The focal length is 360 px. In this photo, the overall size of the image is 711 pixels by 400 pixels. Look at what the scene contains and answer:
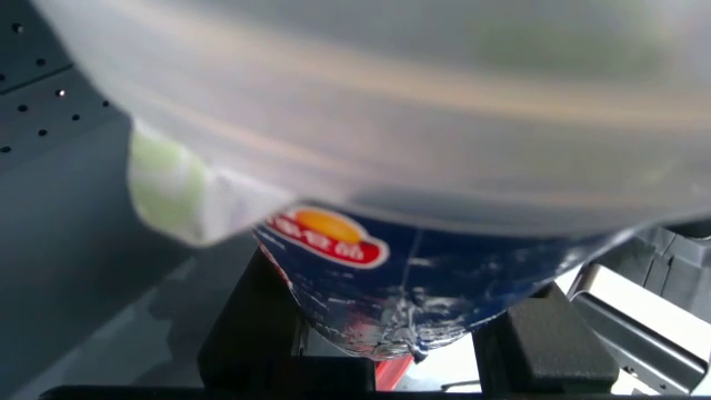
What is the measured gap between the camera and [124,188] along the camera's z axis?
0.25 m

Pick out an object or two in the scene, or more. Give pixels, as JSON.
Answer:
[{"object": "can", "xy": [422, 267]}]

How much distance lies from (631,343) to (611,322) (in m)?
0.03

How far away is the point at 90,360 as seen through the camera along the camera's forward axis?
19.6 centimetres

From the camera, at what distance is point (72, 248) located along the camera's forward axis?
0.22 meters

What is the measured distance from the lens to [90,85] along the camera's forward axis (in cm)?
22.9

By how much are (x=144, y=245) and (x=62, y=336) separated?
0.06m

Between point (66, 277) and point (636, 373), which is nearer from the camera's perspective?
point (66, 277)

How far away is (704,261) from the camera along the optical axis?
1.307ft

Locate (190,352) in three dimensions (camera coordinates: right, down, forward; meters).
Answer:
(-0.096, 0.086, 0.209)

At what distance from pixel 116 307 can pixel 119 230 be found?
0.05m

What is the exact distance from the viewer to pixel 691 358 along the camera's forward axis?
34.8 centimetres

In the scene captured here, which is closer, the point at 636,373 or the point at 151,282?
the point at 151,282

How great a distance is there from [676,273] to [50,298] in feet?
1.83

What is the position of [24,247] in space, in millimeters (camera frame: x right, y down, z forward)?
(-197, 25, 213)

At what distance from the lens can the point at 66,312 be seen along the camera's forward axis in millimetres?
204

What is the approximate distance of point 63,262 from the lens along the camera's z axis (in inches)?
8.51
